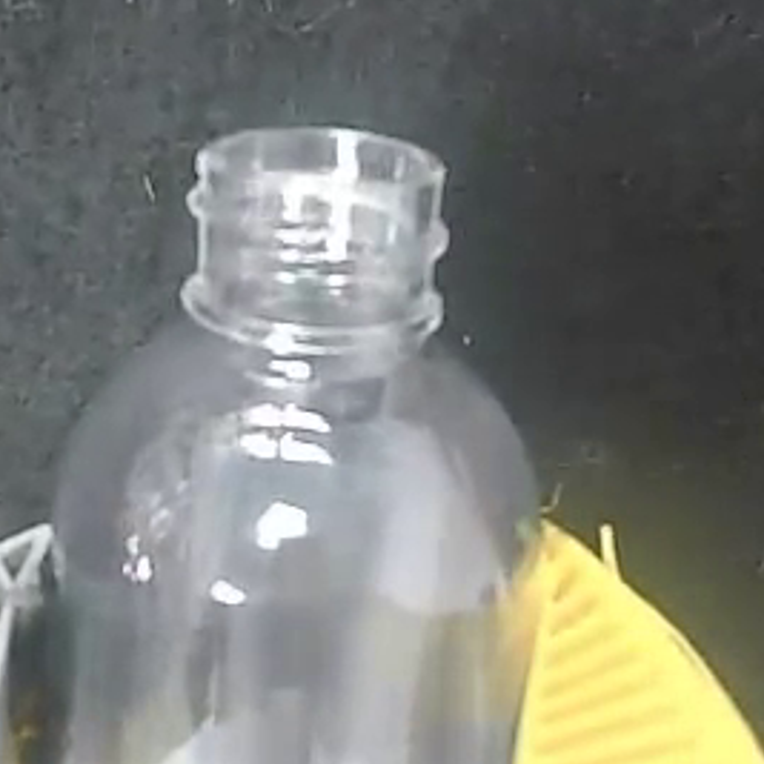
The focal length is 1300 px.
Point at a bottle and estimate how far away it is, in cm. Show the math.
Pixel: (299, 499)
Opposite edges: (64, 608), (522, 608)
Size in the image = 522 - 64 = 458 px
True size ≈ 3.9 cm
Distance from the camera = focal length · true size / size in the image = 1300 · 3.9 / 458 = 11.1 cm
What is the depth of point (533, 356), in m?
0.167
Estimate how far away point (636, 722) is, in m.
0.101
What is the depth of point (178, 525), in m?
0.106
